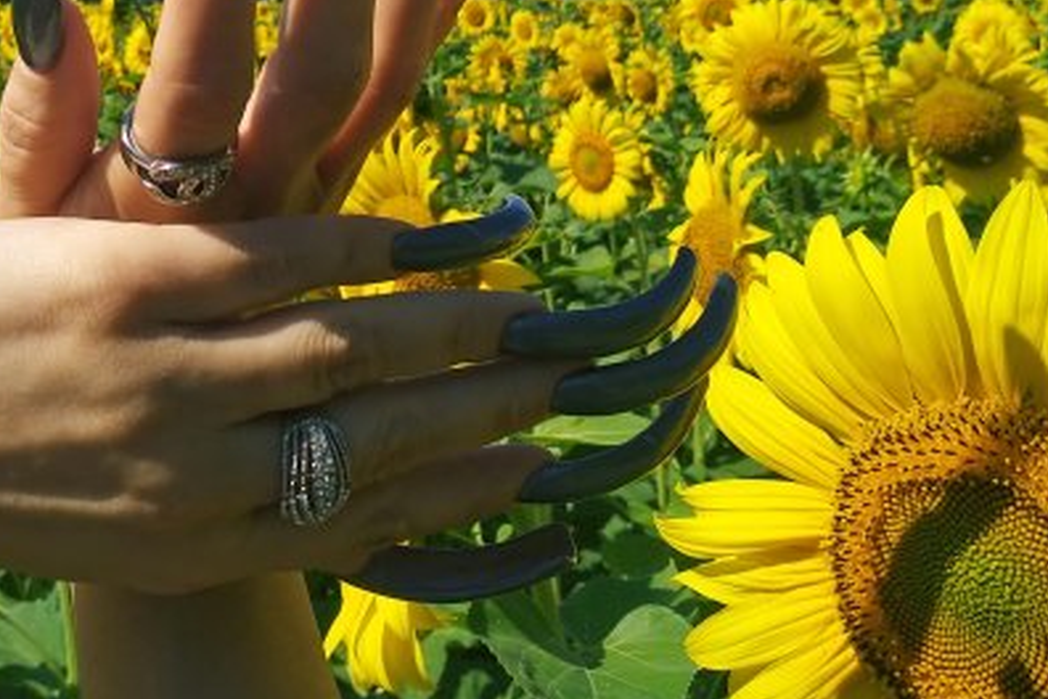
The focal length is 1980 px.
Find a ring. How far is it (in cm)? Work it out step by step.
Pixel: (175, 170)
Opposite edges: (123, 152), (223, 184)
Size in the image = √((223 - 123)² + (184 - 152)²) = 105 px
Physical size ≈ 2.0 cm
Distance = focal length · physical size / size in the image = 1980 · 2.0 / 105 = 37.7 cm
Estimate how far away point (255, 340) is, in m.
0.356
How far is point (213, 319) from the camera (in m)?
0.358
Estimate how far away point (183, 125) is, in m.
0.367
